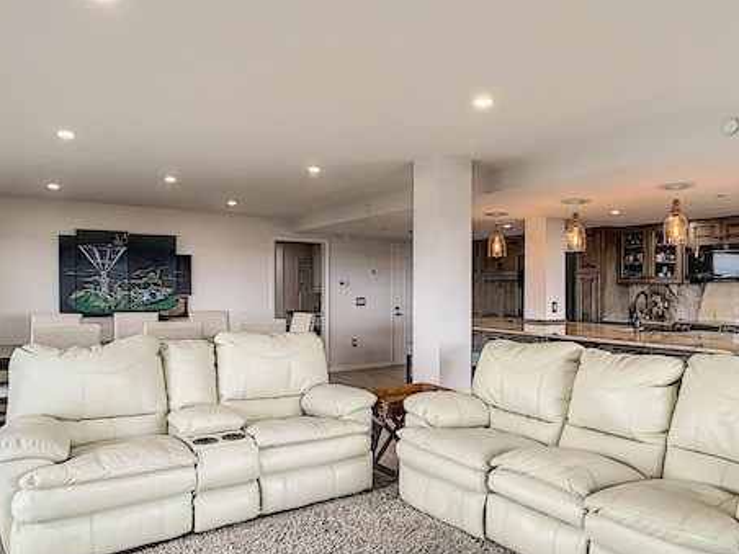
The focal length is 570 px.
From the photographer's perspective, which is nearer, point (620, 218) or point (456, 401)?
point (456, 401)

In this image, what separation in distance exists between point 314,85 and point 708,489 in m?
2.81

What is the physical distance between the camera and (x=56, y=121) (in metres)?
4.13

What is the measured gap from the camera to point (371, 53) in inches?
110

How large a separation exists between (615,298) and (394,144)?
5.32 metres

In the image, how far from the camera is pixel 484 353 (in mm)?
3736

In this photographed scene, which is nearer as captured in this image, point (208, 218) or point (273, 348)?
point (273, 348)

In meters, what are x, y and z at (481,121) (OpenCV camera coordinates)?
(0.75, -1.03, 3.80)

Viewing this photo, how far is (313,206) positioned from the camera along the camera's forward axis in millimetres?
7853

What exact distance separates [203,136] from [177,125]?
0.97 feet

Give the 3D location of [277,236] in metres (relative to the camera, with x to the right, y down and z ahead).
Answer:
(-1.41, -0.62, 9.16)

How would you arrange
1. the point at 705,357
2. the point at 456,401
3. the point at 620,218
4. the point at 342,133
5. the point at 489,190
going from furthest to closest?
1. the point at 620,218
2. the point at 489,190
3. the point at 342,133
4. the point at 456,401
5. the point at 705,357

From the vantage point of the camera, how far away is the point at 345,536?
299 centimetres

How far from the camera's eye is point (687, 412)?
251cm

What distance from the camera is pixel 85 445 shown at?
325cm

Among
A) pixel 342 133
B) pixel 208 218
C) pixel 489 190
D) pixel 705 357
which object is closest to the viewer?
pixel 705 357

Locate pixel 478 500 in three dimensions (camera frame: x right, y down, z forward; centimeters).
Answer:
(56, 116, 285)

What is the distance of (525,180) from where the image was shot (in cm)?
492

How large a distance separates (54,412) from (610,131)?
3919mm

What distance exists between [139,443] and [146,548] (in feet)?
1.73

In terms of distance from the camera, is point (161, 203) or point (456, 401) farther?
point (161, 203)

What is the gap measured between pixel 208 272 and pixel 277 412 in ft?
16.6

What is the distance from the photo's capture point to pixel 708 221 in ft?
22.9
